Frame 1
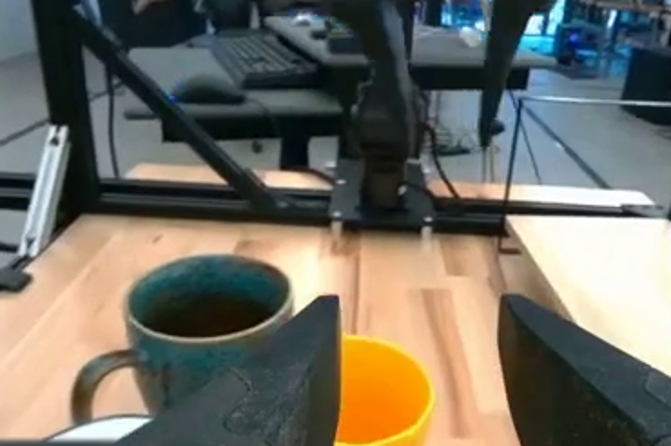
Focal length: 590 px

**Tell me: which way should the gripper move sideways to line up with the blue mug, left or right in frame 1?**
Left

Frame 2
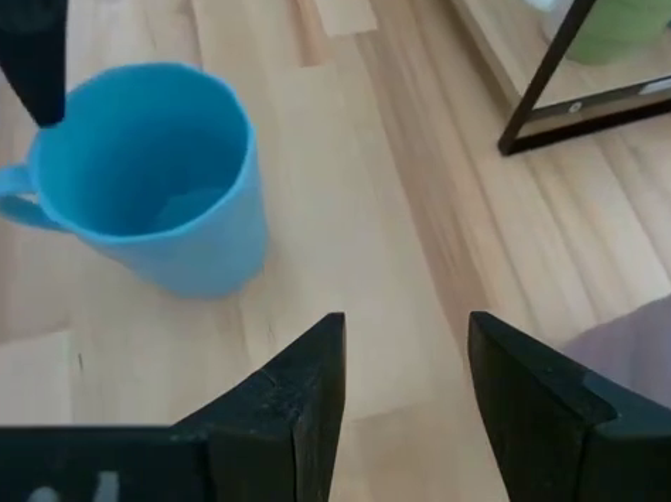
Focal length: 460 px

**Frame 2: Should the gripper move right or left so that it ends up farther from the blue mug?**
Right

